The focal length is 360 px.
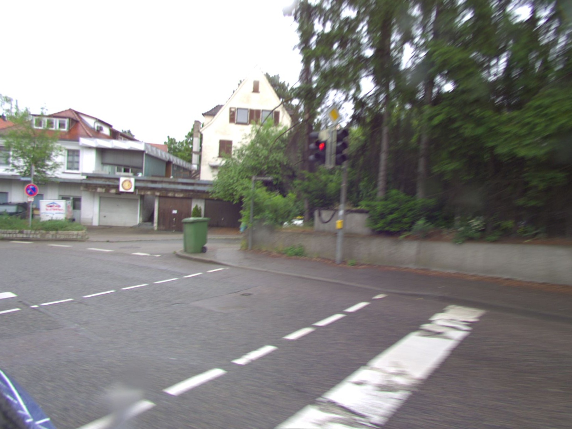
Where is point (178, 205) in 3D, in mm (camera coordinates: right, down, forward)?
(-8342, -672, 28039)

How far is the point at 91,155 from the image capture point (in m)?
28.8

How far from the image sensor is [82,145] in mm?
28294

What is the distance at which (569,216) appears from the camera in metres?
6.35

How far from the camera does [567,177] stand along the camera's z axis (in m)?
5.82

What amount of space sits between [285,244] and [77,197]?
24.7 m

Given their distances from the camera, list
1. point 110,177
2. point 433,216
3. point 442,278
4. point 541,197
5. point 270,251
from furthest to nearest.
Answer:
point 110,177, point 270,251, point 433,216, point 442,278, point 541,197

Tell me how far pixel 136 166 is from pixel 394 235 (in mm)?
26479

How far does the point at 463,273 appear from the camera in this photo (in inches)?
285

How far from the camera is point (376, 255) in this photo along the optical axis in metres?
8.67

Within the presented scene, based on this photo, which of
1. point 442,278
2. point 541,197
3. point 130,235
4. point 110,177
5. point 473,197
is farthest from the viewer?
point 110,177

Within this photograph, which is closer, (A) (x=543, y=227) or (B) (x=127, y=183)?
(A) (x=543, y=227)

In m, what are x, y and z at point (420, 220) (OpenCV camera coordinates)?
(3.18, 0.14, 8.30)

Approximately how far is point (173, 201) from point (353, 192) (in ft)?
64.2

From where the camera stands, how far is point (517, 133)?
19.2 feet

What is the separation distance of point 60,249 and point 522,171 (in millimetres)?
17476

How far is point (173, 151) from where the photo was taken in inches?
3132

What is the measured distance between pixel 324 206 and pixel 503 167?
16.3 ft

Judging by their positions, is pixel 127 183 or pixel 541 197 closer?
pixel 541 197

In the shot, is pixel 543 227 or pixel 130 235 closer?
pixel 543 227

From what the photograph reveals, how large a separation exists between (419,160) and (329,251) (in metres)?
3.27

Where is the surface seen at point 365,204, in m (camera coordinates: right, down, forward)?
(2.39, -0.28, 10.63)

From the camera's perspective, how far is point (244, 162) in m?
27.1
